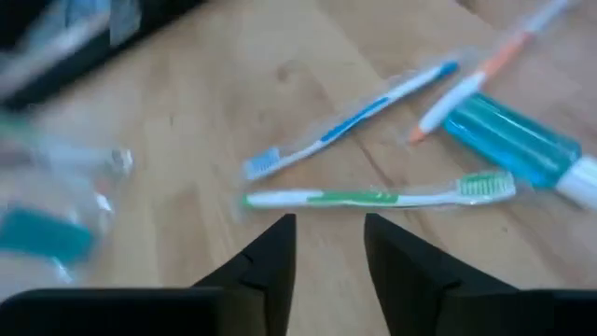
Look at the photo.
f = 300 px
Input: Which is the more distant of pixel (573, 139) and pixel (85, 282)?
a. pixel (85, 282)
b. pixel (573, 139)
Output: a. pixel (85, 282)
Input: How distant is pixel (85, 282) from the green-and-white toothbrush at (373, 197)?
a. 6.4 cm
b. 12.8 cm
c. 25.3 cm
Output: c. 25.3 cm
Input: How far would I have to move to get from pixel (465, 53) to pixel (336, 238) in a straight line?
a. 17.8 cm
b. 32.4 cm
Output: a. 17.8 cm
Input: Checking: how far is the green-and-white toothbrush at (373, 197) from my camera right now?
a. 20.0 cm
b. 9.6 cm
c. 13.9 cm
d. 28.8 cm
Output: a. 20.0 cm
